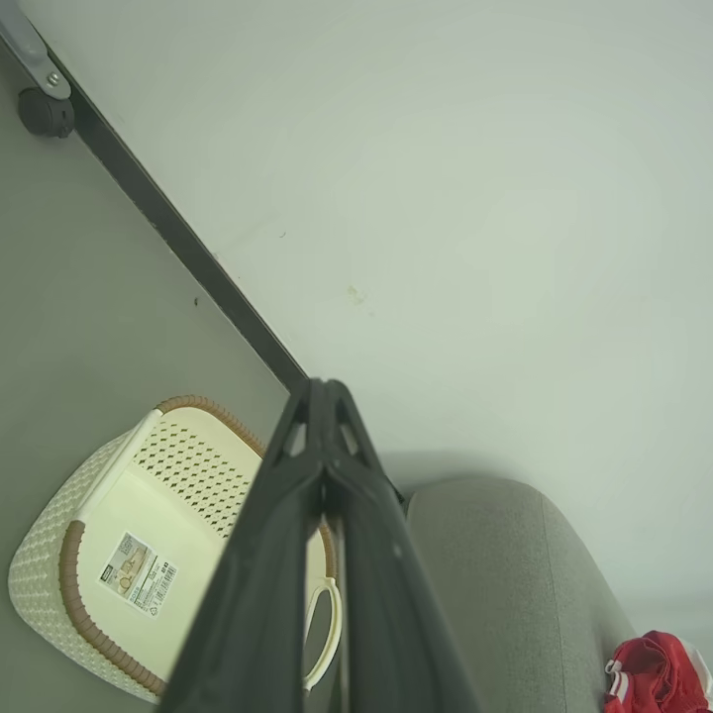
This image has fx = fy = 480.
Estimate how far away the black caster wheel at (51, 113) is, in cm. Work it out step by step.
True size: about 6.6 cm
Edge pixels: (18, 110), (73, 116)
Apparent size = sqrt((73 - 18)^2 + (116 - 110)^2) = 55 px
Distance = focal length * true size / apparent size = 480 * 6.6 / 55 = 57.6 cm
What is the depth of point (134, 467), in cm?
55.4
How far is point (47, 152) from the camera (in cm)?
60.8
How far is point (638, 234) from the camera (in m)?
0.570
